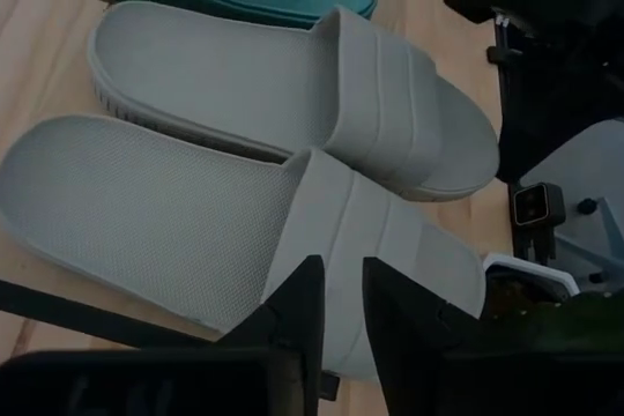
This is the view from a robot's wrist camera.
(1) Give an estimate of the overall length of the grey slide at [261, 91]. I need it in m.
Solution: 0.259
